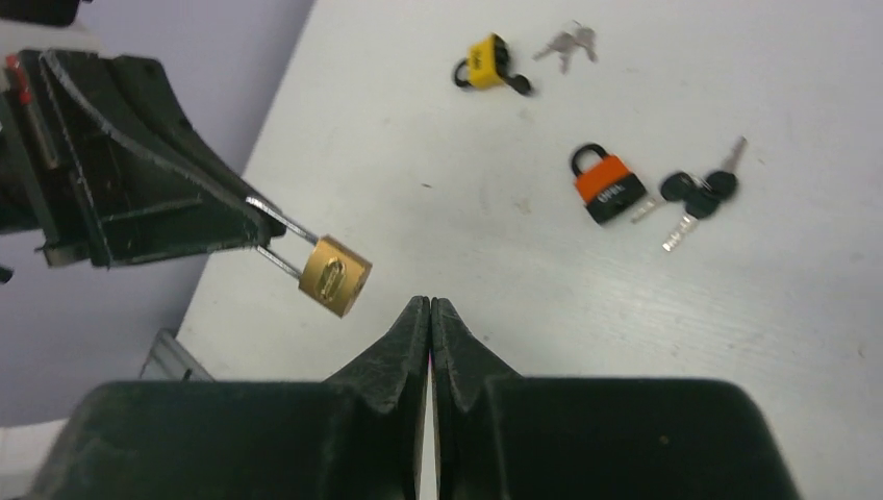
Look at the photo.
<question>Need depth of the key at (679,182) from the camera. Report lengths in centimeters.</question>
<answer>34.8 cm</answer>
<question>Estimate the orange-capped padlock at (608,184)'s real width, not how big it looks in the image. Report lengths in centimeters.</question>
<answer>4.1 cm</answer>
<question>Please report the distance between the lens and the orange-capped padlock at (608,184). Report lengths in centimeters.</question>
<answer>36.2 cm</answer>
